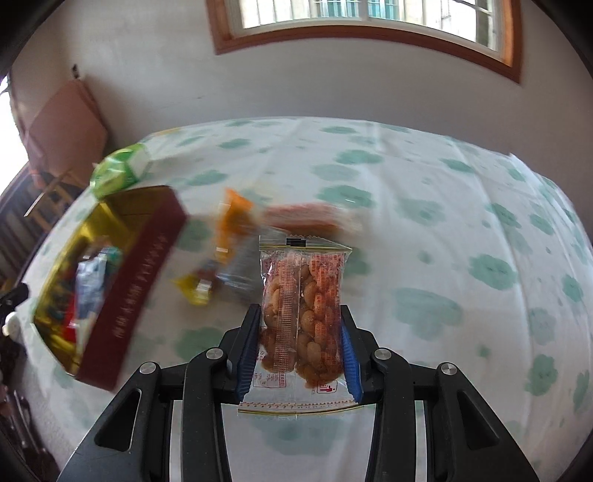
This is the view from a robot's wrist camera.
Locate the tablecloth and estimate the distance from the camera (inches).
(444, 229), 8.5in
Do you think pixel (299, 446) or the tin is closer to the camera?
pixel (299, 446)
